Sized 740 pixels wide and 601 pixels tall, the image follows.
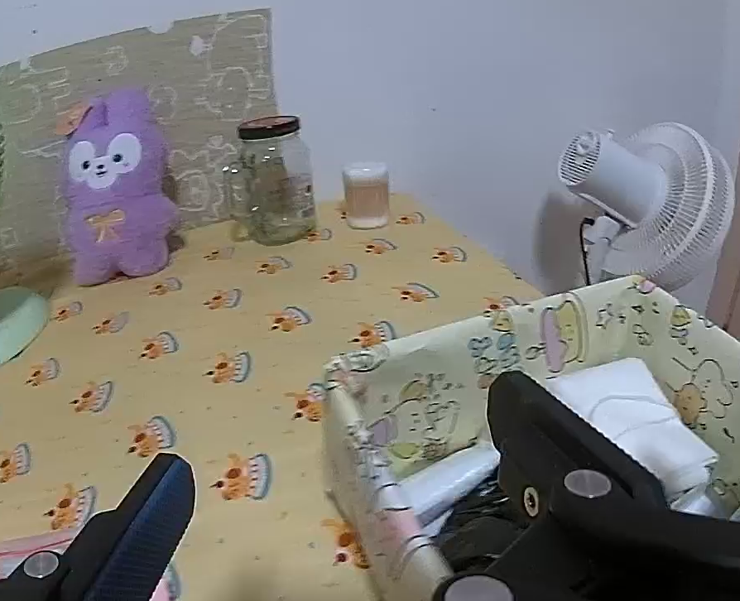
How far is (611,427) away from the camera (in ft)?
0.704

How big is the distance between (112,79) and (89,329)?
314 millimetres

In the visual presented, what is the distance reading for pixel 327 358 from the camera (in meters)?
0.384

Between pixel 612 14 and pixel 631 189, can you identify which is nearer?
pixel 631 189

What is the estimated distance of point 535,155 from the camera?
2.607 ft

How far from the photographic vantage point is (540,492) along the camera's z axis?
0.235 feet

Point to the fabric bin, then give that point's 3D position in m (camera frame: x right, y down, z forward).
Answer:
[549, 338], at (0.093, 0.019, 0.252)

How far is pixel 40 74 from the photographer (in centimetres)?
48.5

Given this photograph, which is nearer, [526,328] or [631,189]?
[526,328]

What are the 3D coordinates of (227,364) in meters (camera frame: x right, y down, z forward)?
(-0.111, 0.049, 0.383)

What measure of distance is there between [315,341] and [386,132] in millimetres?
398

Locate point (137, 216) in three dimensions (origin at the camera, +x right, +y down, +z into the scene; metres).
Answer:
(-0.254, -0.093, 0.513)

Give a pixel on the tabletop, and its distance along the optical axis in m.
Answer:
(226, 338), 0.417 m

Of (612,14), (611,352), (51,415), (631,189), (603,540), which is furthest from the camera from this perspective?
(612,14)

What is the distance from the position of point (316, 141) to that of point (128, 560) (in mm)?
643

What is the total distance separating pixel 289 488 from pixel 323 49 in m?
0.546

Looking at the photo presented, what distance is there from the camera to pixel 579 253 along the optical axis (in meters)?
0.932

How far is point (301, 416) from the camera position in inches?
12.94

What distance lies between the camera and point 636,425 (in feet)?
0.703
